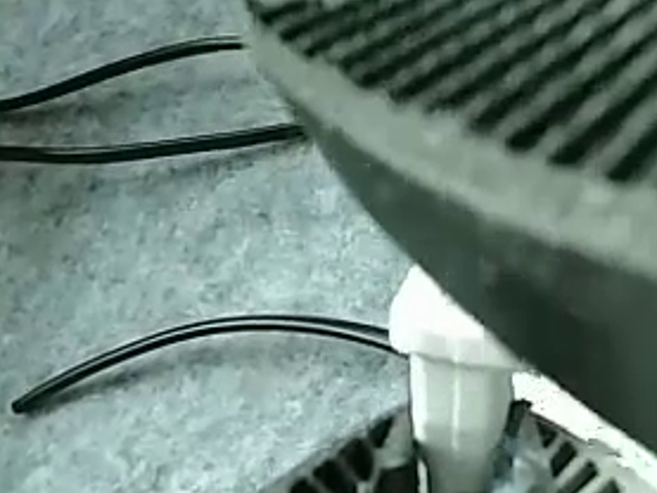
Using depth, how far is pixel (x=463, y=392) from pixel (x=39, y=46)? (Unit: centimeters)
25.7
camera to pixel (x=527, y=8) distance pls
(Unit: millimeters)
60
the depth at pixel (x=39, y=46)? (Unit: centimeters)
33.6
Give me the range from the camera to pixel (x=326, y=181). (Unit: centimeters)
27.1
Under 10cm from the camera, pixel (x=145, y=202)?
no
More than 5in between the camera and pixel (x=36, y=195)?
yes
